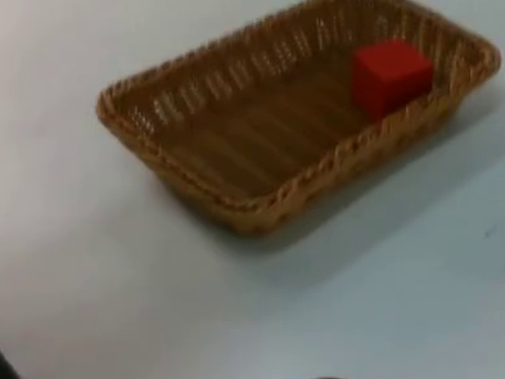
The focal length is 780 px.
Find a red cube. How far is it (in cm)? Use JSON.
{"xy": [392, 75], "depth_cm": 62.0}
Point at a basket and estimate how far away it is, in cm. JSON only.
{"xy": [249, 123], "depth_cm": 66.3}
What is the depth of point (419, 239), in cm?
58.0
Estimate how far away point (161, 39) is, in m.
0.784
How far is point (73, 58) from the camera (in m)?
0.760
